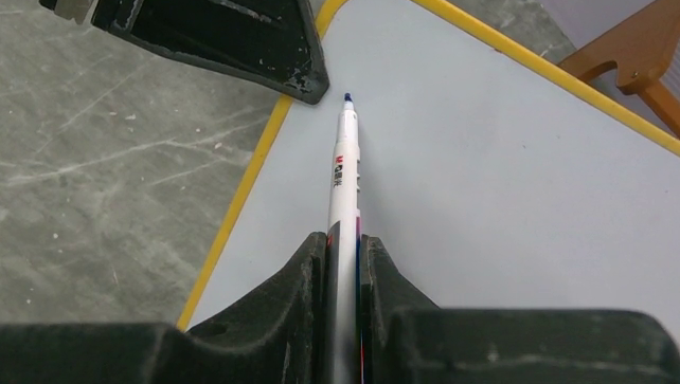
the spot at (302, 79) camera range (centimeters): 18.2
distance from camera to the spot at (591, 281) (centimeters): 25.3
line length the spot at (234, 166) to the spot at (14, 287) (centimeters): 16.7
